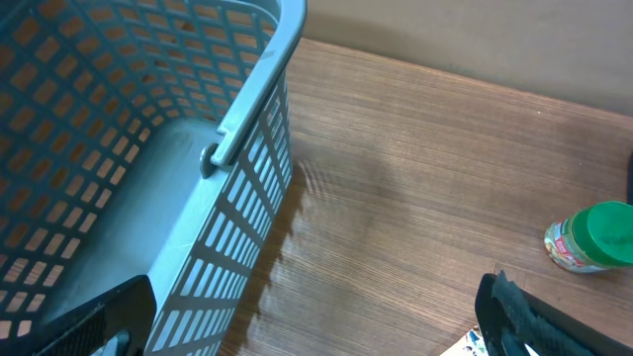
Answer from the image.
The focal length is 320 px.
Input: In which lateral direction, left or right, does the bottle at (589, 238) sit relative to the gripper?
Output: right
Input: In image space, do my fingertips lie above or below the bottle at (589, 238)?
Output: below
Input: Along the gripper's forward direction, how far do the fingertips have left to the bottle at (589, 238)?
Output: 7.9 inches
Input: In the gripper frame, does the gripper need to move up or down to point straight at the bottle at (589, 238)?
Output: down
